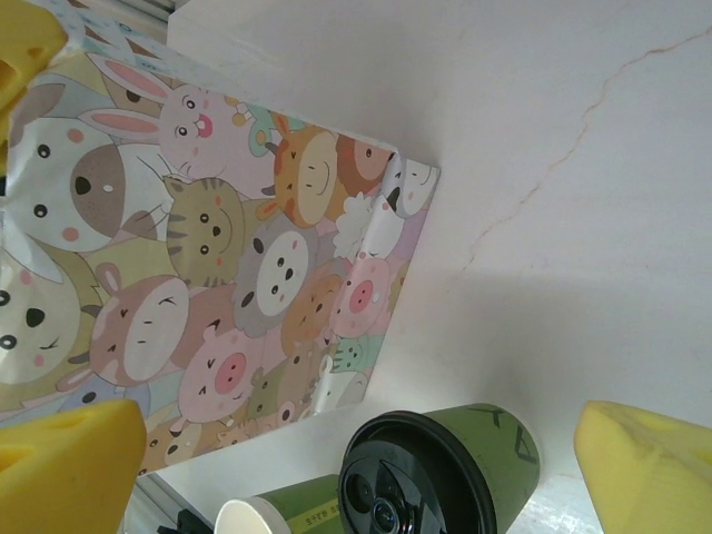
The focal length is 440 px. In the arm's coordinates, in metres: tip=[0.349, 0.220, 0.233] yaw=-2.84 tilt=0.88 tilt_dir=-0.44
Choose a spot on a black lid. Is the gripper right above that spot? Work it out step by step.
Black lid: at (408, 478)
Going straight down, the gripper lands at: (606, 347)
Offset right in the picture ≈ -0.059 m
Offset up in the picture ≈ -0.057 m
Picture right, in the arm's axes = (cos(yaw), sin(yaw)) = (cos(-2.84), sin(-2.84)) = (-0.955, -0.297)
Picture up, in the arm's axes = (-sin(yaw), cos(yaw)) = (0.297, -0.955)
Move = offset right × picture right + offset up × picture up = -0.059 × (-0.955, -0.297) + (-0.057) × (0.297, -0.955) = (0.039, 0.072) m
New position = tip + move = (0.349, 0.220) + (0.039, 0.072) = (0.388, 0.292) m
Length of the move = √(0.039² + 0.072²) = 0.082 m
Lined up (within 0.02 m)? 0.082 ≥ 0.02, so no
